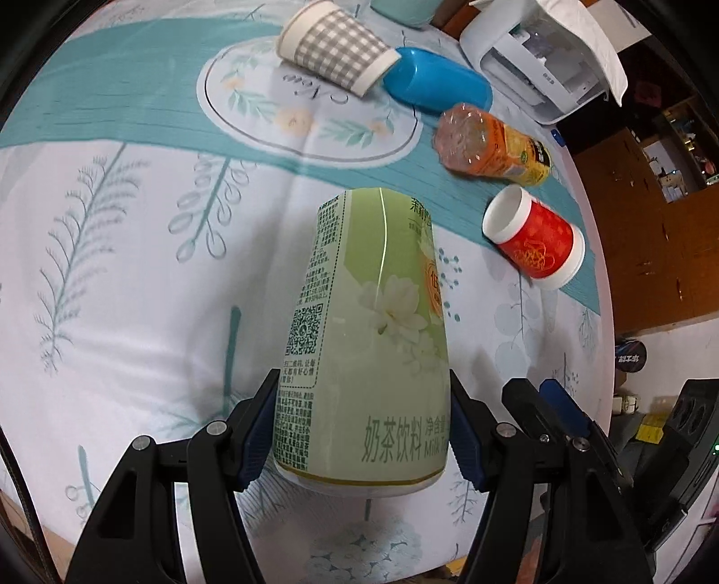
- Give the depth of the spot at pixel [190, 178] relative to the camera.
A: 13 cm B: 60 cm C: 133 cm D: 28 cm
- A: 13 cm
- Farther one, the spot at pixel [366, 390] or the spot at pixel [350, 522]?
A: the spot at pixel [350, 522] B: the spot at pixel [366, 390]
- A: the spot at pixel [350, 522]
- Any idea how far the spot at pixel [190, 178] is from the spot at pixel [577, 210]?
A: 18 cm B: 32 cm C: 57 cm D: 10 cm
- C: 57 cm
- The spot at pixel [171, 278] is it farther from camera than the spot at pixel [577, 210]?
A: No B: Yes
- A: No
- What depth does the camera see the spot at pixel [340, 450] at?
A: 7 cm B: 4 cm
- A: 7 cm
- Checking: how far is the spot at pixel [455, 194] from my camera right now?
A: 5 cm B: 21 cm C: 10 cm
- B: 21 cm
